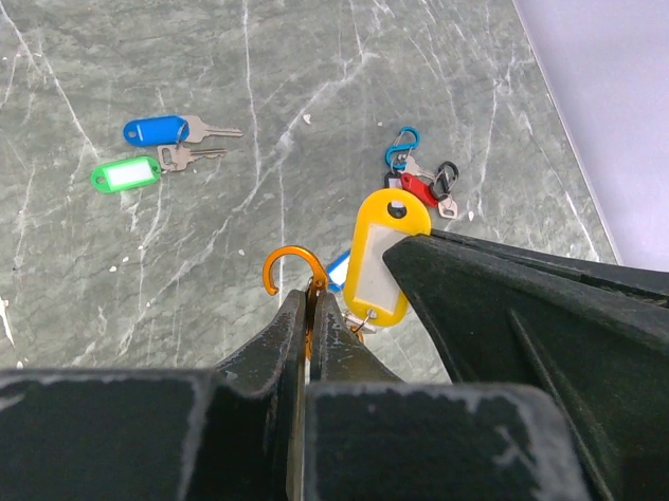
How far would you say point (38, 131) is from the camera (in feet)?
0.969

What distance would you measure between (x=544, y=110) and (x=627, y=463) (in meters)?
0.517

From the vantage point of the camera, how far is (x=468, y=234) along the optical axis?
427 millimetres

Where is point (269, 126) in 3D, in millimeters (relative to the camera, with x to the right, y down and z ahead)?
(-57, -110, 366)

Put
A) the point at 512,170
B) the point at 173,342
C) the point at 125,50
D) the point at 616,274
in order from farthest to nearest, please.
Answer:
the point at 512,170 → the point at 125,50 → the point at 173,342 → the point at 616,274

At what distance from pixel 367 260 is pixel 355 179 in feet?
0.883

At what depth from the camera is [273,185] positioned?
1.170 feet

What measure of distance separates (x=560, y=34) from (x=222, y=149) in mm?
493

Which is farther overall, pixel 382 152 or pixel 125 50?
pixel 382 152

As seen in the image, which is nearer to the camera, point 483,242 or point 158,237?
point 483,242

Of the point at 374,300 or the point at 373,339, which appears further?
the point at 373,339

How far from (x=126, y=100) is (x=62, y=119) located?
4.7cm

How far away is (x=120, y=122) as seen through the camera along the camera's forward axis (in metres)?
0.318

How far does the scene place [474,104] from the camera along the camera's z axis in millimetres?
471

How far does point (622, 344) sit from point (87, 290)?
12.11 inches

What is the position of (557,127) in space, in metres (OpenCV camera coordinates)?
(0.280, -0.155, 0.519)

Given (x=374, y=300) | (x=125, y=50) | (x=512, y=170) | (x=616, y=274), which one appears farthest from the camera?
(x=512, y=170)

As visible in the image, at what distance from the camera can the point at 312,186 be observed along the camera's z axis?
14.59 inches

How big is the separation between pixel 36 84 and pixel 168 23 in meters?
0.116

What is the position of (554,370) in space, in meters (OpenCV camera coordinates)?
(0.053, 0.029, 0.100)

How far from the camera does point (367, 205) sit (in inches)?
4.81

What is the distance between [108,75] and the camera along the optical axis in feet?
1.055

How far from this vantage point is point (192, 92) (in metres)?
0.345
